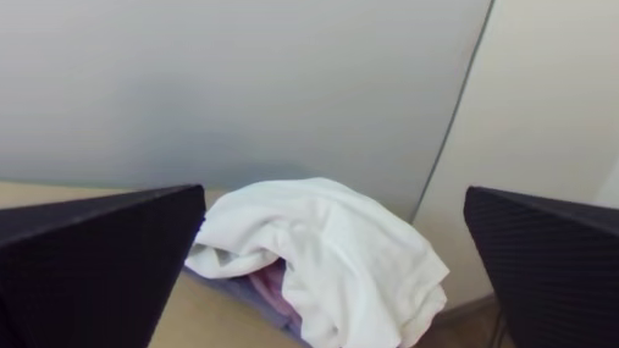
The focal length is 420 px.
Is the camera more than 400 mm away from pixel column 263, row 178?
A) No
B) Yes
B) Yes
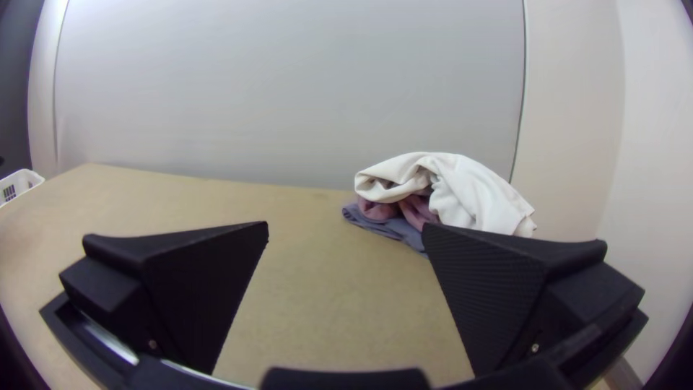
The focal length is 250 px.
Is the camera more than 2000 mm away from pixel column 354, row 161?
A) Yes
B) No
B) No
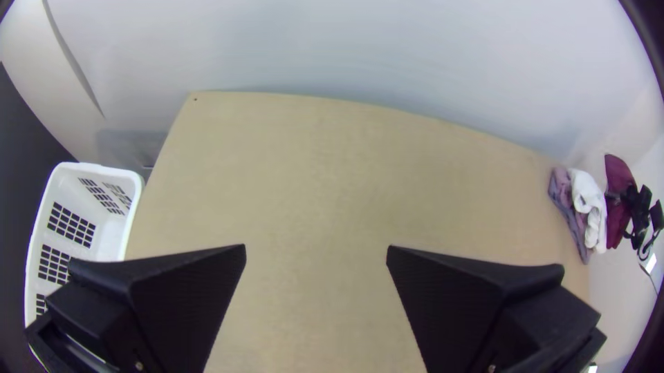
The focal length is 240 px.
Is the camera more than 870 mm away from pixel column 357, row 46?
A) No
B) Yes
A) No
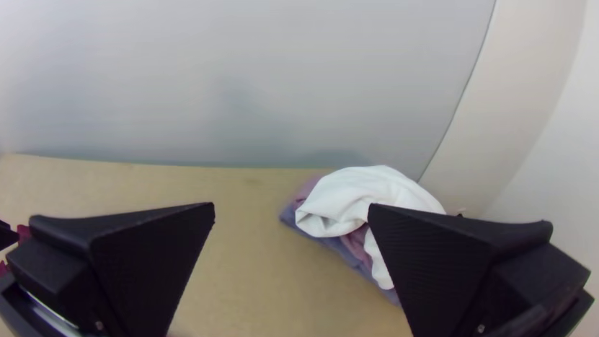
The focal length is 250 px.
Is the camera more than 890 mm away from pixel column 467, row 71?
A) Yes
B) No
B) No
